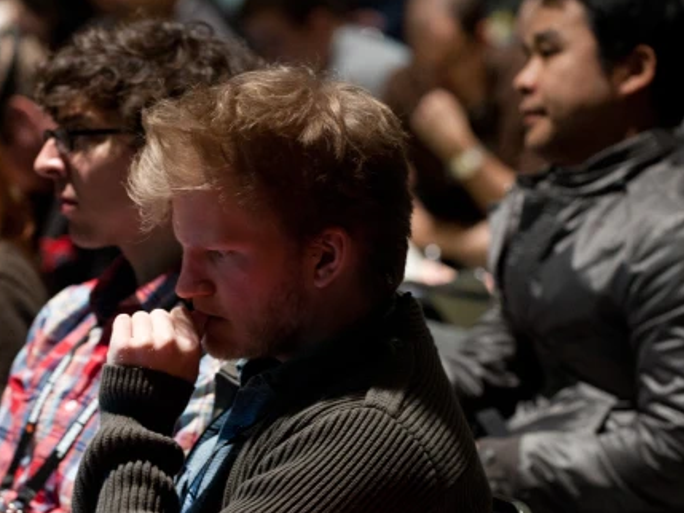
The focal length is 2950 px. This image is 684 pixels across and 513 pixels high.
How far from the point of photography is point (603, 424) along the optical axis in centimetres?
523

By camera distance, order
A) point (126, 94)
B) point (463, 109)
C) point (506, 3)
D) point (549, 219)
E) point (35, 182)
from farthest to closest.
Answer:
point (506, 3) → point (463, 109) → point (35, 182) → point (549, 219) → point (126, 94)

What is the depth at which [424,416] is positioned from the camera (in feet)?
11.3

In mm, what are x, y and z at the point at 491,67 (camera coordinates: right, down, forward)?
(537, -677, 10582)

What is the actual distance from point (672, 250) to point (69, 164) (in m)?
1.06

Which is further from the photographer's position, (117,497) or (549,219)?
(549,219)

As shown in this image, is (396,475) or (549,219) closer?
(396,475)

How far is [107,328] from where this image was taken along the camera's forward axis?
474 cm

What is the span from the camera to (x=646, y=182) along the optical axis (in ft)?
17.6

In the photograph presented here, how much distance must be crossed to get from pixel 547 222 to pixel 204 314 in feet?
6.15

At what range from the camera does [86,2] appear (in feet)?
40.5

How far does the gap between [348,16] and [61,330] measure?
1138 cm

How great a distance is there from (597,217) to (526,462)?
508 millimetres

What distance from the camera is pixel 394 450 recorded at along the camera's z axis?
333 cm

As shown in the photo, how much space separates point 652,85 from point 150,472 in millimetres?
2287

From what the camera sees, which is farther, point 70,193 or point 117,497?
point 70,193

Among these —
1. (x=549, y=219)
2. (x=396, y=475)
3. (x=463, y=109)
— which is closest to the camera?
(x=396, y=475)

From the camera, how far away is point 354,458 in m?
3.31

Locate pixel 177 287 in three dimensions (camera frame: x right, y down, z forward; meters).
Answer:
(-0.21, 0.04, 3.71)

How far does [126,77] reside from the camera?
4.65 metres

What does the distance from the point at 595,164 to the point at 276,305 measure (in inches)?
78.0

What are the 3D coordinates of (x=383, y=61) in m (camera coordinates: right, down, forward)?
(0.17, -0.79, 11.95)

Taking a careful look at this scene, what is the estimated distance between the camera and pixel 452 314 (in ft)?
23.7
